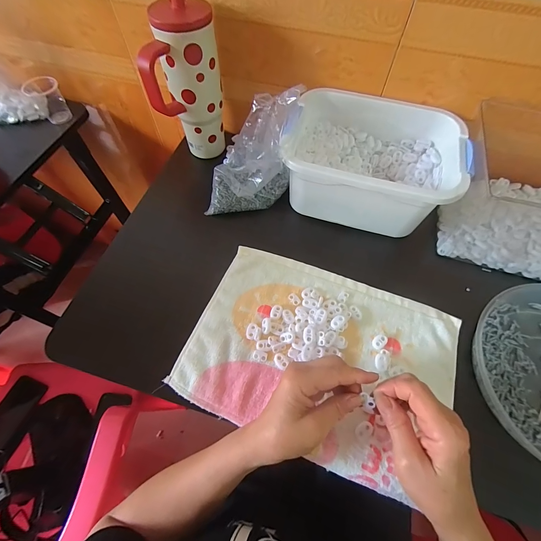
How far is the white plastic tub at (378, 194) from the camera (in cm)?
44.4
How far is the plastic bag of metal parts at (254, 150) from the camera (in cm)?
43.8
